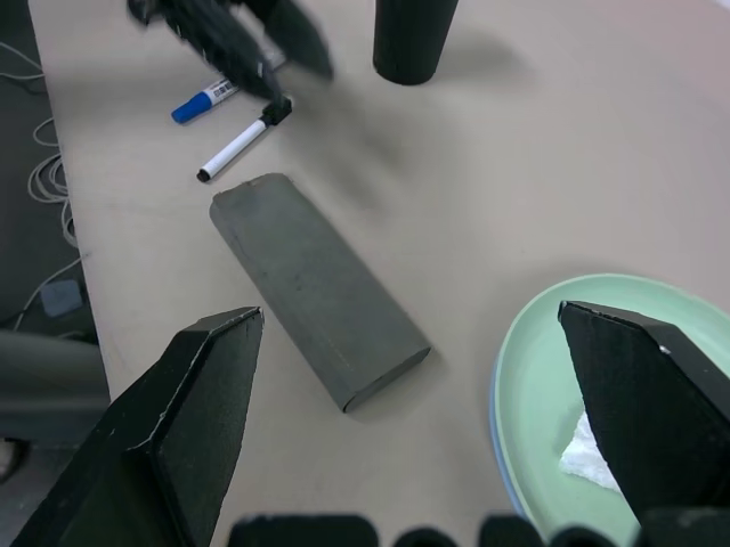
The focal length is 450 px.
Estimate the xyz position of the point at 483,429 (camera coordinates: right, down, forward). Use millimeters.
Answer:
(66, 83, 239)

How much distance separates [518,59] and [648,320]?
429mm

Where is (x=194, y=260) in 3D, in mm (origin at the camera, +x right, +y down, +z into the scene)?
(-104, -9, 285)

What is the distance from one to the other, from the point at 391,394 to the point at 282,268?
9.3 cm

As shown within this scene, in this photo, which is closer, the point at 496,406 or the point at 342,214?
the point at 496,406

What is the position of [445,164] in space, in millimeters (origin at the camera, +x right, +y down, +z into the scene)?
(67, -84, 346)

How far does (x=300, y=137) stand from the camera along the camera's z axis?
13.78 inches

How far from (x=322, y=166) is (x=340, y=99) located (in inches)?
3.20

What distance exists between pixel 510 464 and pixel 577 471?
0.035 metres

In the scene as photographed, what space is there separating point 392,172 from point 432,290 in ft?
0.337

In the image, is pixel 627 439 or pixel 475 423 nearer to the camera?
pixel 627 439

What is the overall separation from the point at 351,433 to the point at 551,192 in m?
0.237

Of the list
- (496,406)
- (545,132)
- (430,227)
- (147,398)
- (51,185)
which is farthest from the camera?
(51,185)

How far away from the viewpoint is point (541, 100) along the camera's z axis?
0.403 metres

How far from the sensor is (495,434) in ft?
0.705

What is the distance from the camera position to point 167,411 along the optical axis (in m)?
0.061

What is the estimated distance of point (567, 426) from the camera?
235mm

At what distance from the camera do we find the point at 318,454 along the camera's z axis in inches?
8.84

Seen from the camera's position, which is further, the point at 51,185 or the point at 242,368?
the point at 51,185

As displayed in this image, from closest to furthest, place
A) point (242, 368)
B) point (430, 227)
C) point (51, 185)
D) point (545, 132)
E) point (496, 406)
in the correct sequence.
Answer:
point (242, 368) < point (496, 406) < point (430, 227) < point (545, 132) < point (51, 185)

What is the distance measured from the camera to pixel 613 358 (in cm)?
8.2

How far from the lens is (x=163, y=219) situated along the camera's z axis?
0.300m

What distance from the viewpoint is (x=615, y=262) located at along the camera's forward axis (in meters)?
0.313
